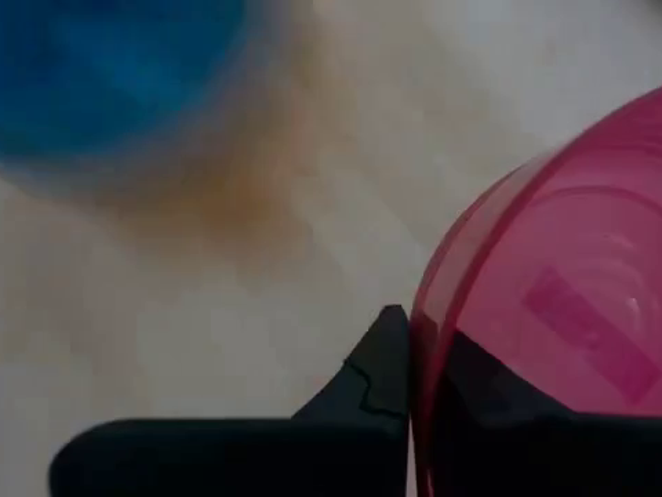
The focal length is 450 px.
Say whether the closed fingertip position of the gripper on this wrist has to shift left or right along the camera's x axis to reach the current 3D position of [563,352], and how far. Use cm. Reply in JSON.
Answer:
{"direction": "right", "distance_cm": 5.2}

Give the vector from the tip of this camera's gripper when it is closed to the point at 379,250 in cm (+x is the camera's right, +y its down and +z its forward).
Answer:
(0.8, -1.8, 11.7)

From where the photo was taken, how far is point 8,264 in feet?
0.790

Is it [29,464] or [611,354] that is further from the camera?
[29,464]

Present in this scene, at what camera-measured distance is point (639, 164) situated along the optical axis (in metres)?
0.124

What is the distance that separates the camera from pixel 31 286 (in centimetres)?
23.6

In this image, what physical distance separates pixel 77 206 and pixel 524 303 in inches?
8.96

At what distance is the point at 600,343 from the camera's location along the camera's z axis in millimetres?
129

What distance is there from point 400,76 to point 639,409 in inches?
7.70

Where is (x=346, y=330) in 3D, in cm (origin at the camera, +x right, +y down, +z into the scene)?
(0.8, 4.0, 21.7)

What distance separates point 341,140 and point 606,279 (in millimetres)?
153

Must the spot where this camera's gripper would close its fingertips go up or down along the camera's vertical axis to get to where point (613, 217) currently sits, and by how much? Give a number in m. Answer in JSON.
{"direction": "up", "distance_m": 0.028}

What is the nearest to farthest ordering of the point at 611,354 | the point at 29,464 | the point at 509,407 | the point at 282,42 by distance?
the point at 509,407
the point at 611,354
the point at 29,464
the point at 282,42

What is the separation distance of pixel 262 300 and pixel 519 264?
13.3cm

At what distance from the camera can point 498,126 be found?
236 mm

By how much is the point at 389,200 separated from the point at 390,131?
0.040 m

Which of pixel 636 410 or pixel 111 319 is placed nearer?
pixel 636 410

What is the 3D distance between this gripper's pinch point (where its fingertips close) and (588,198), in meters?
0.070

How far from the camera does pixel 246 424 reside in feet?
0.120

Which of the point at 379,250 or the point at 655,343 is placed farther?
the point at 379,250

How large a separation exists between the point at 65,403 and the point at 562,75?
0.308m

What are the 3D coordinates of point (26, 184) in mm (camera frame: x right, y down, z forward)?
(-164, -35, 251)

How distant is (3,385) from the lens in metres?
0.225

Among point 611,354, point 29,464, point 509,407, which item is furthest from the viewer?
point 29,464

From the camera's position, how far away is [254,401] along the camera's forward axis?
213 millimetres

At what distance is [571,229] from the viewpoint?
5.00 inches

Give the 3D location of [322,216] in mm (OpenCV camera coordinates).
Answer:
(-4, -17, 232)
